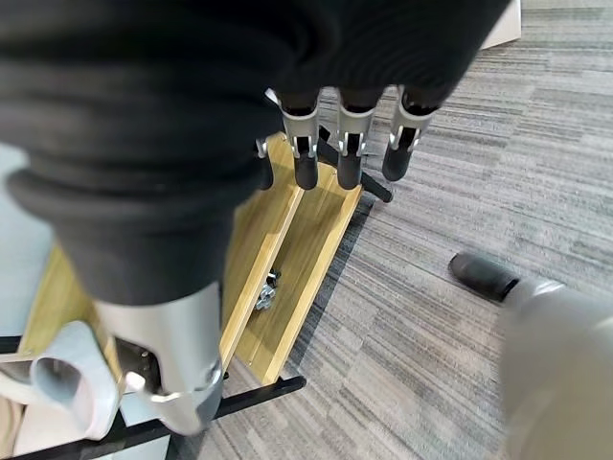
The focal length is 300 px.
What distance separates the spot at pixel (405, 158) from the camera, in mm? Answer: 168 mm.
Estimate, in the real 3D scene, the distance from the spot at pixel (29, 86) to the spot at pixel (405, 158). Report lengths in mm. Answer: 165 mm.
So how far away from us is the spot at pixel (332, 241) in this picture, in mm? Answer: 675 mm.
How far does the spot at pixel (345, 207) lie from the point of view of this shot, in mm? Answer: 668 mm.
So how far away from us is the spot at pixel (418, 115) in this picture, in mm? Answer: 123 mm.
